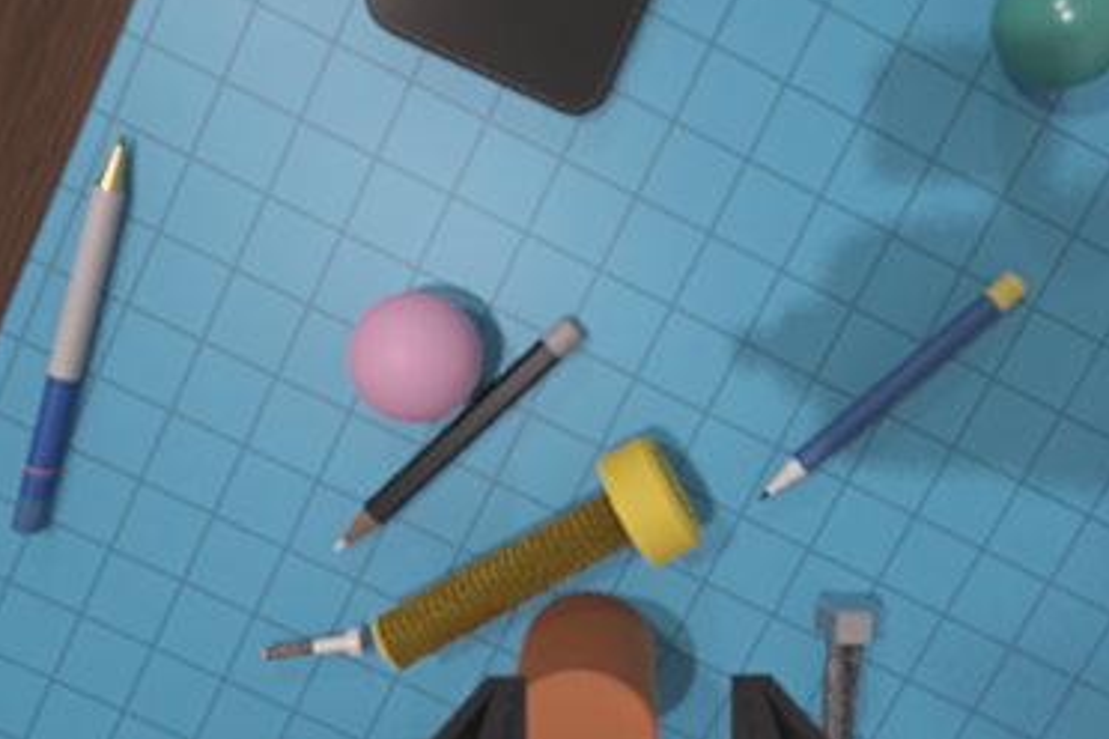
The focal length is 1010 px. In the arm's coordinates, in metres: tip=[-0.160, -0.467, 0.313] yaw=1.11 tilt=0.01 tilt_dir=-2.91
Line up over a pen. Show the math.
Pen: pixel (898, 379)
Where the gripper would land: (632, 363)
Error right in the image ≈ 0.084 m
Error up in the image ≈ -0.004 m
Image right, in the arm's axes = (cos(yaw), sin(yaw)) = (cos(1.11), sin(1.11)) = (0.445, 0.896)
Image up, in the arm's axes = (-sin(yaw), cos(yaw)) = (-0.896, 0.445)
Move = error right · image right + error up · image up = 0.084 · (0.445, 0.896) + (-0.004) · (-0.896, 0.445) = (0.041, 0.073) m
Goal = tip + move = (-0.160, -0.467) + (0.041, 0.073) = (-0.119, -0.394) m
Distance to move = √(0.041² + 0.073²) = 0.084 m
Already lined up (within 0.02 m)? 0.084 ≥ 0.02, so no
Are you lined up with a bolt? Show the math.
Bolt: pixel (550, 555)
Where the gripper would land: (632, 363)
Error right in the image ≈ -0.025 m
Error up in the image ≈ -0.055 m
Image right, in the arm's axes = (cos(yaw), sin(yaw)) = (cos(1.11), sin(1.11)) = (0.445, 0.896)
Image up, in the arm's axes = (-sin(yaw), cos(yaw)) = (-0.896, 0.445)
Move = error right · image right + error up · image up = -0.025 · (0.445, 0.896) + (-0.055) · (-0.896, 0.445) = (0.038, -0.047) m
Goal = tip + move = (-0.160, -0.467) + (0.038, -0.047) = (-0.122, -0.514) m
Distance to move = √(0.038² + (-0.047)²) = 0.060 m
Lined up (within 0.02 m)? 0.060 ≥ 0.02, so no
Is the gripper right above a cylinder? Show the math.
Cylinder: pixel (588, 704)
Where the gripper would land: (632, 363)
Error right in the image ≈ -0.012 m
Error up in the image ≈ -0.085 m
Image right, in the arm's axes = (cos(yaw), sin(yaw)) = (cos(1.11), sin(1.11)) = (0.445, 0.896)
Image up, in the arm's axes = (-sin(yaw), cos(yaw)) = (-0.896, 0.445)
Move = error right · image right + error up · image up = -0.012 · (0.445, 0.896) + (-0.085) · (-0.896, 0.445) = (0.071, -0.049) m
Goal = tip + move = (-0.160, -0.467) + (0.071, -0.049) = (-0.089, -0.516) m
Distance to move = √(0.071² + (-0.049)²) = 0.086 m
Lined up (within 0.02 m)? 0.086 ≥ 0.02, so no
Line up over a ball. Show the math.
Ball: pixel (415, 356)
Where the gripper would land: (632, 363)
Error right in the image ≈ -0.061 m
Error up in the image ≈ 0.009 m
Image right, in the arm's axes = (cos(yaw), sin(yaw)) = (cos(1.11), sin(1.11)) = (0.445, 0.896)
Image up, in the arm's axes = (-sin(yaw), cos(yaw)) = (-0.896, 0.445)
Move = error right · image right + error up · image up = -0.061 · (0.445, 0.896) + 0.009 · (-0.896, 0.445) = (-0.035, -0.051) m
Goal = tip + move = (-0.160, -0.467) + (-0.035, -0.051) = (-0.195, -0.518) m
Distance to move = √((-0.035)² + (-0.051)²) = 0.062 m
Already lined up (within 0.02 m)? 0.062 ≥ 0.02, so no
